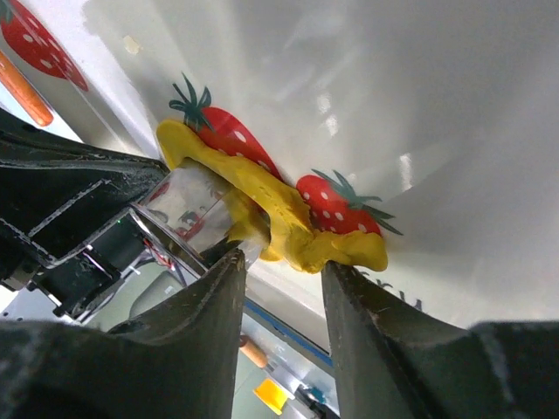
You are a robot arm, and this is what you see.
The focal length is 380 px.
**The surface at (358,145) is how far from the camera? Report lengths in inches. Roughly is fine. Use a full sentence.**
In this image, the depth of the surface at (358,145) is roughly 3 inches.

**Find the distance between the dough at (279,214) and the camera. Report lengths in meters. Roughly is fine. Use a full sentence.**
The z-distance from the camera to the dough at (279,214) is 0.13 meters.

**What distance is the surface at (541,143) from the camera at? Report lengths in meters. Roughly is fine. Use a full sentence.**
The camera is separated from the surface at (541,143) by 0.06 meters.

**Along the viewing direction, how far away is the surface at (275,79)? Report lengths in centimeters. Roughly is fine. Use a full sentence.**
From the lens, the surface at (275,79) is about 9 centimeters away.

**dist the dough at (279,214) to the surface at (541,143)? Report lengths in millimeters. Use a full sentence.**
The direct distance between the dough at (279,214) and the surface at (541,143) works out to 87 millimeters.

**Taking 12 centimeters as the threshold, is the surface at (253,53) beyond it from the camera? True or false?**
False.

